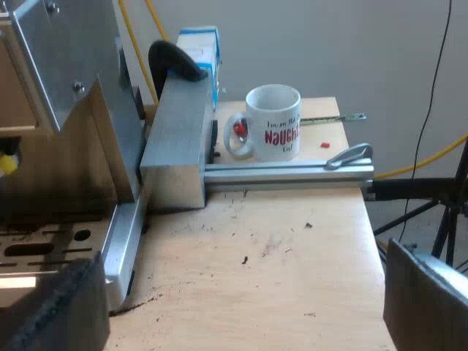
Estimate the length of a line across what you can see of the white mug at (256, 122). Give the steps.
Actual size ≈ 10.9 cm
Endpoints: (227, 122), (300, 122)
Apparent size = 300 - 227 = 73 px
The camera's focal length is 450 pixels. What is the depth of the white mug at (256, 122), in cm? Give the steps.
Depth = focal length · actual size / apparent size = 450 · 10.9 / 73 = 67.2 cm
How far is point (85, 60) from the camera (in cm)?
43.4
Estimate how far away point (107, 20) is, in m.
0.513
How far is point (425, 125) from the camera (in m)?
1.414
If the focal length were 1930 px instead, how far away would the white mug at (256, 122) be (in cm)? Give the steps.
Depth = focal length · actual size / apparent size = 1930 · 10.9 / 73 = 288.2 cm
